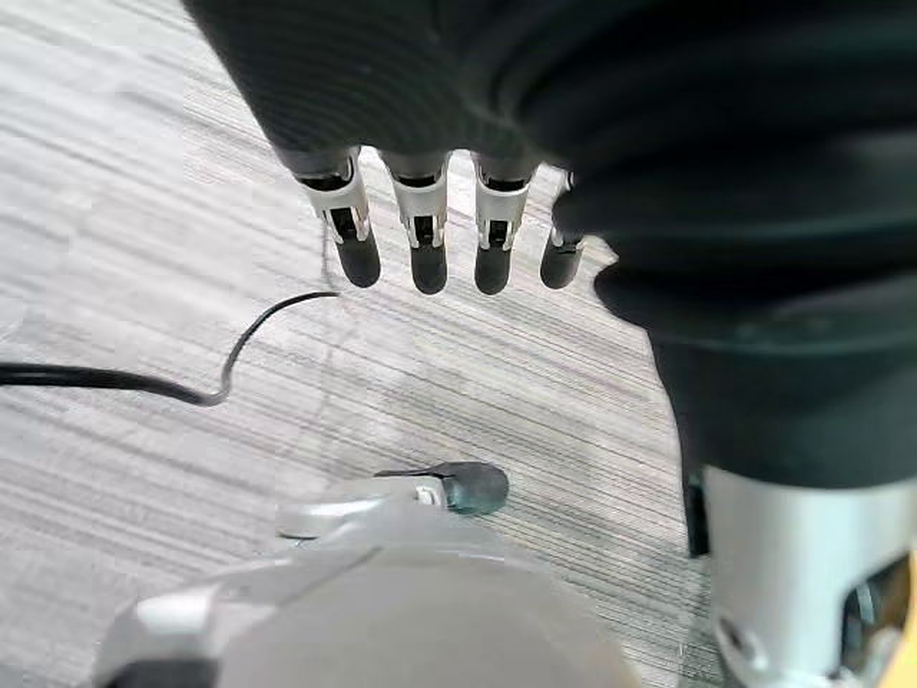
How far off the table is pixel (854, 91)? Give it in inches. 21.7 inches.
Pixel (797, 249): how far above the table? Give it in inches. 21.4 inches.
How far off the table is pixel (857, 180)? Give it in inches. 21.6 inches.
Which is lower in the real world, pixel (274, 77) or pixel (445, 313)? Pixel (445, 313).
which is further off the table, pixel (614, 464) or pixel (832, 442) Pixel (832, 442).
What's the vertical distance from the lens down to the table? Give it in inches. 22.6 inches.
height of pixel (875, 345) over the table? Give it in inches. 21.5 inches.
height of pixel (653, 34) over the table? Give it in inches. 21.4 inches.
